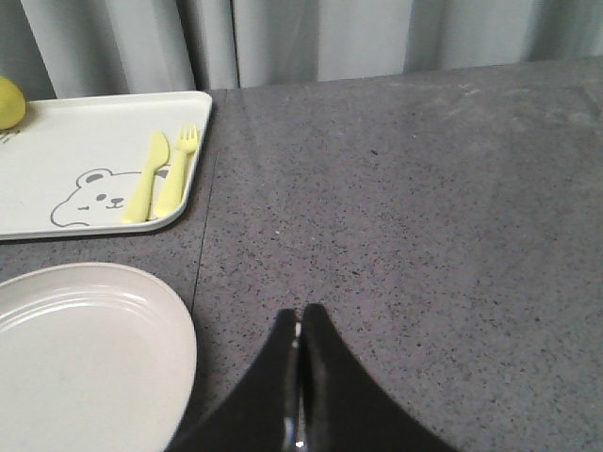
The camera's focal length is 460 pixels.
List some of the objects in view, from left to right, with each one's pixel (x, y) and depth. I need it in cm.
1. white tray: [71, 168]; 50.0 cm
2. white oval plate: [94, 356]; 32.0 cm
3. yellow knife: [137, 210]; 42.8 cm
4. yellow fork: [170, 198]; 43.5 cm

